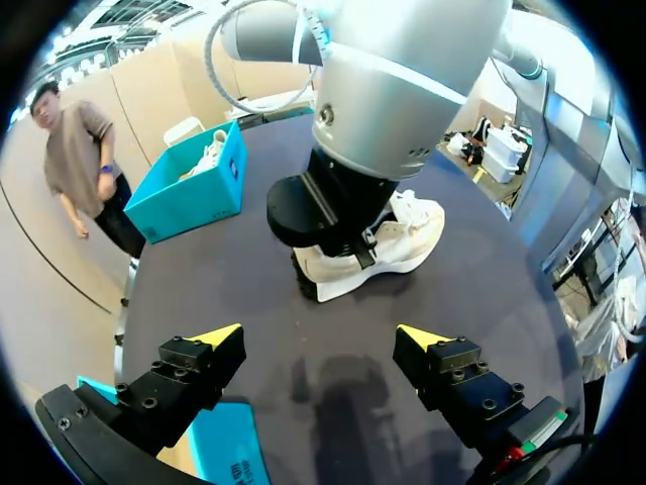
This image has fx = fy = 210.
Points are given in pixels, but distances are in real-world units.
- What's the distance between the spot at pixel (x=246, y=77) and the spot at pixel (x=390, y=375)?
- 257.1cm
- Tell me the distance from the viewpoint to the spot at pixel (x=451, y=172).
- 51.3cm
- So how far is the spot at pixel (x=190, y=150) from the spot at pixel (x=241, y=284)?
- 60.6cm
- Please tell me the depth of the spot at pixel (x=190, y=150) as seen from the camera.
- 62.4cm
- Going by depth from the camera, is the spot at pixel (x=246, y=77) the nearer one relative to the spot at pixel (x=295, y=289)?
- no
